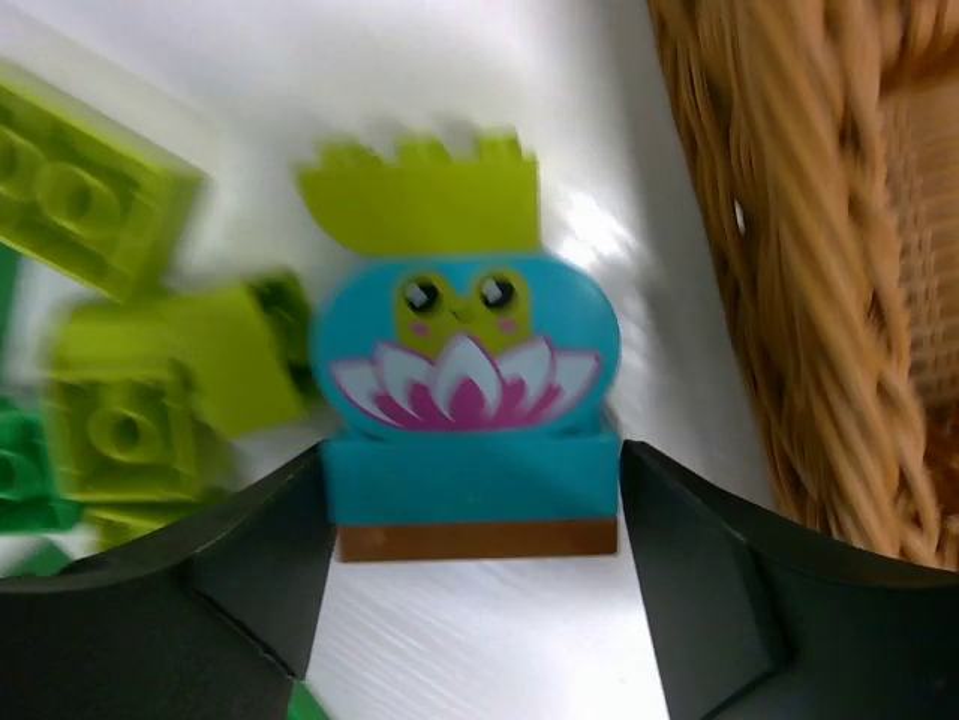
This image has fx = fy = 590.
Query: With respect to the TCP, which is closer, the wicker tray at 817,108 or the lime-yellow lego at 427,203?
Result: lime-yellow lego
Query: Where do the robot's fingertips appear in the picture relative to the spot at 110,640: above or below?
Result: above
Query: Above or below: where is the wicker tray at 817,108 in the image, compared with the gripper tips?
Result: above
